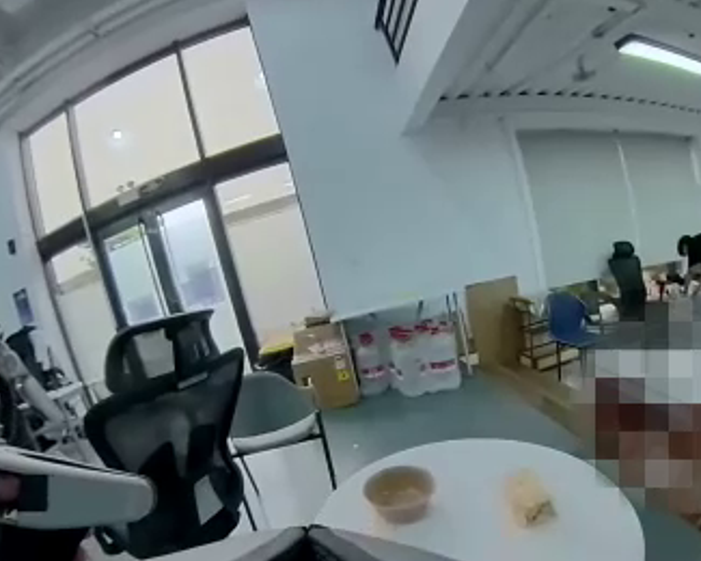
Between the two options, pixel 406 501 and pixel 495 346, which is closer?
pixel 406 501

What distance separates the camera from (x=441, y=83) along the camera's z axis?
245.5cm

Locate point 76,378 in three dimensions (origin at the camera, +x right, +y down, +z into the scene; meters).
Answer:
(-3.503, 1.080, 3.184)

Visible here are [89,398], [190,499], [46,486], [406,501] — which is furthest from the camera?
[89,398]

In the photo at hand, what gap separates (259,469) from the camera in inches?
72.23

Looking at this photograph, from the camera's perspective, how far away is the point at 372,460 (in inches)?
67.11

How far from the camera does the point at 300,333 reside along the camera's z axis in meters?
2.977

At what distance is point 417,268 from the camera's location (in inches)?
130.64

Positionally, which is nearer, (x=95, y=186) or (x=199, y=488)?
(x=199, y=488)

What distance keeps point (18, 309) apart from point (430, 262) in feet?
16.019

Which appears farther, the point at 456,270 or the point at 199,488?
the point at 456,270

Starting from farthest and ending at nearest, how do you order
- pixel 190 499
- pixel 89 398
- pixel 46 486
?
pixel 89 398, pixel 190 499, pixel 46 486

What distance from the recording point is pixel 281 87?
3297 millimetres

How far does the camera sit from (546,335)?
3.166m

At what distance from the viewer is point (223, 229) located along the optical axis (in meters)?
3.477

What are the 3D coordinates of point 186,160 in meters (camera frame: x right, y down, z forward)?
(-1.775, -1.415, 3.418)

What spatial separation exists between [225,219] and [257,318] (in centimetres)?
116.3

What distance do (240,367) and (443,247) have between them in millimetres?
2787

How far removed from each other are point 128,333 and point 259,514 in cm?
134.0

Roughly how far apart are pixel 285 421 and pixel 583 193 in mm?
4220

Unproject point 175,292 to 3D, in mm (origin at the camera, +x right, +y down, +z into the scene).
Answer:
(-1960, 67, 3397)

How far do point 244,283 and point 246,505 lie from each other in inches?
102.06

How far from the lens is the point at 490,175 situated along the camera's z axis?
342.8cm
